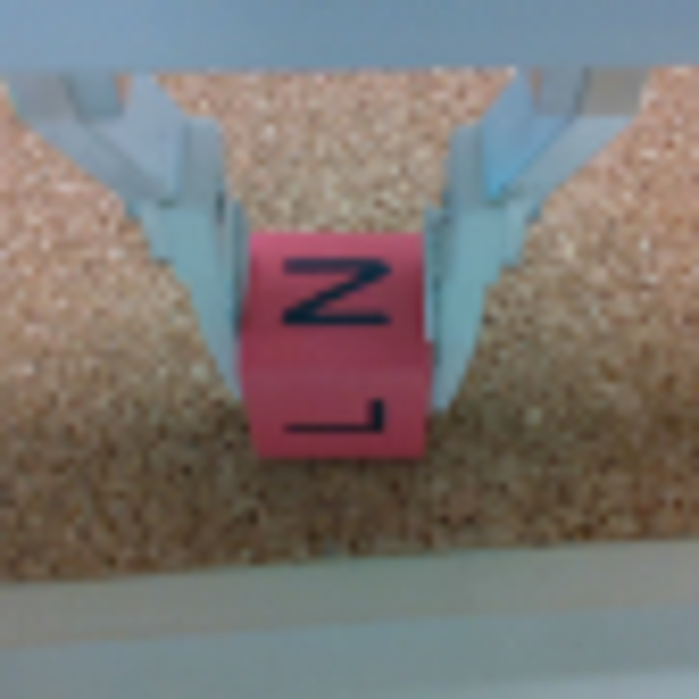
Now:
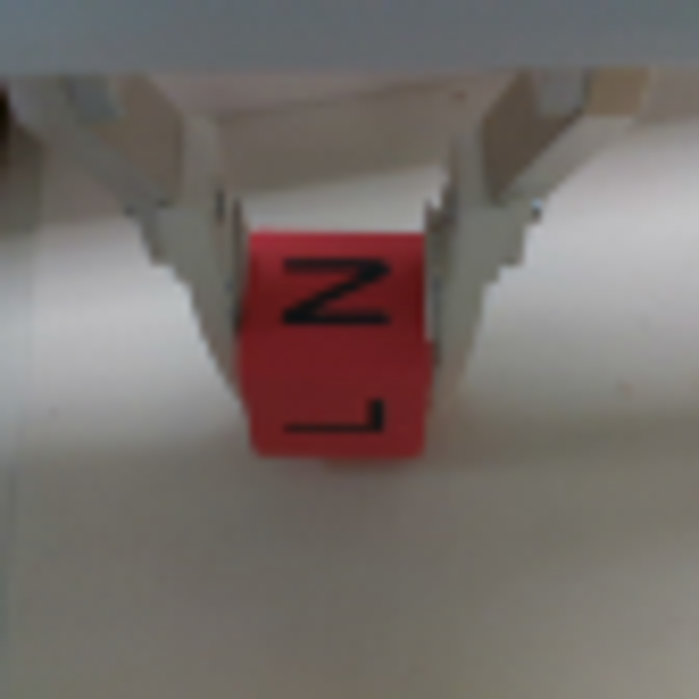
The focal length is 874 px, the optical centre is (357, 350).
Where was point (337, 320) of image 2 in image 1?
moved
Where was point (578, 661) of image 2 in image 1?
out of view
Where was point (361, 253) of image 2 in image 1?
moved
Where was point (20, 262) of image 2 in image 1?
out of view
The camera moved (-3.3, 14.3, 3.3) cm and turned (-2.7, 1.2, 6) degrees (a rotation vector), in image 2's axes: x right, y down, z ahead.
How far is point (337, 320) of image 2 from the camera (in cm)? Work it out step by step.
Match in image 1: it moved, so can't triangulate
Depth by eye ≈ 17.1 cm
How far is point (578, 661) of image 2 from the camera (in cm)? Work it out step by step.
Match in image 1: out of view, so can't triangulate
Depth by eye ≈ 16.3 cm
